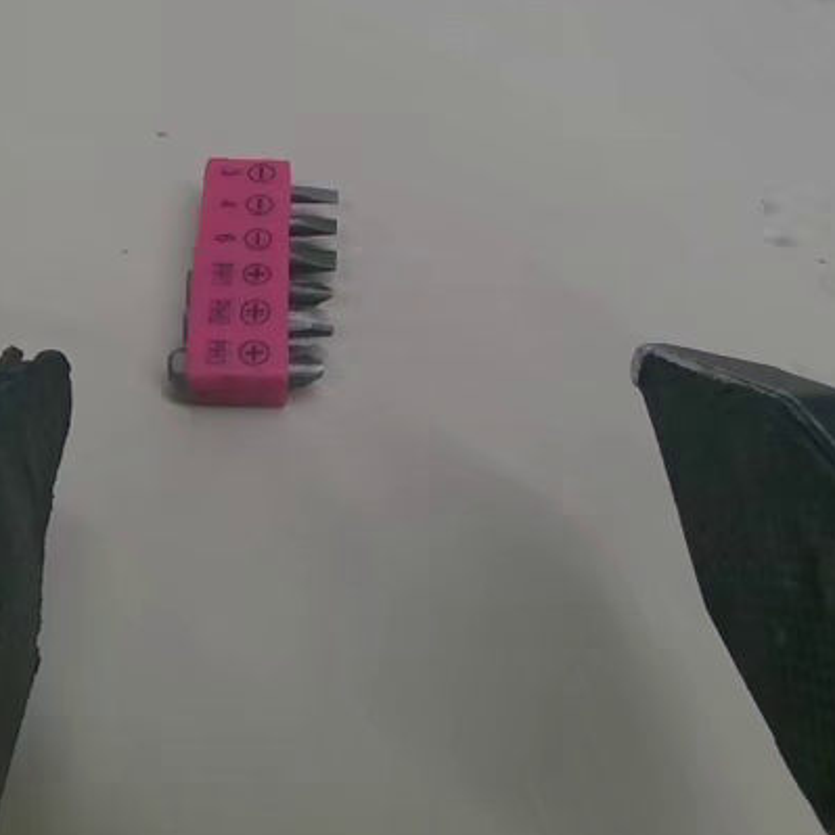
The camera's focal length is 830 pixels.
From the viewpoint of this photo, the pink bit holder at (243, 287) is 13.6 cm away.
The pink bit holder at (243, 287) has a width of 2.5 cm.
